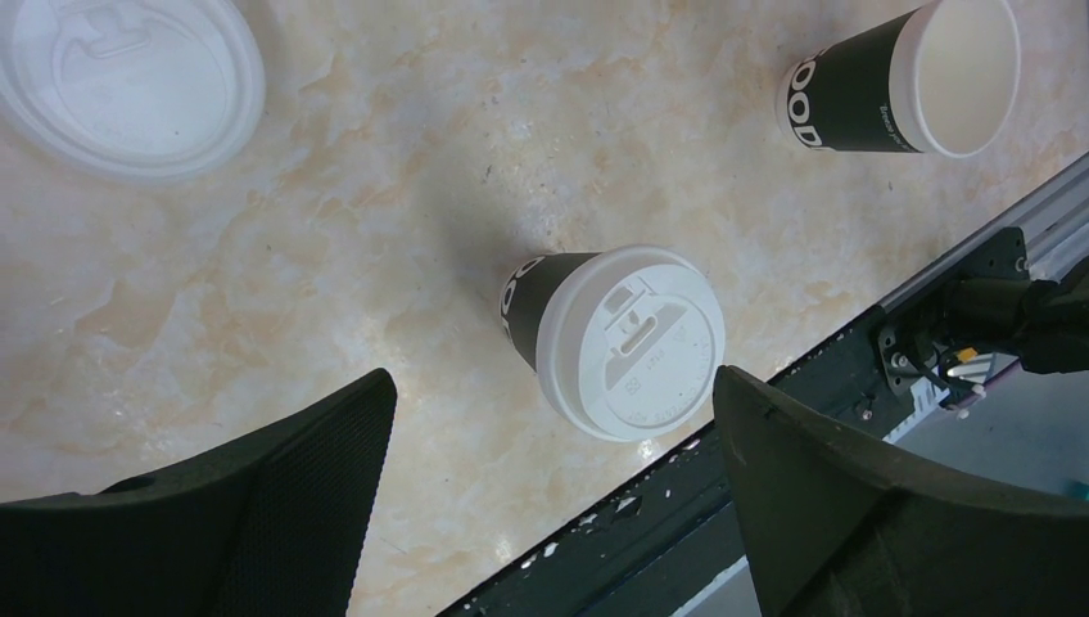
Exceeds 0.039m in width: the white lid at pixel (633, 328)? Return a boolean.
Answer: true
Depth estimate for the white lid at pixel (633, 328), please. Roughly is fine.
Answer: 0.23m
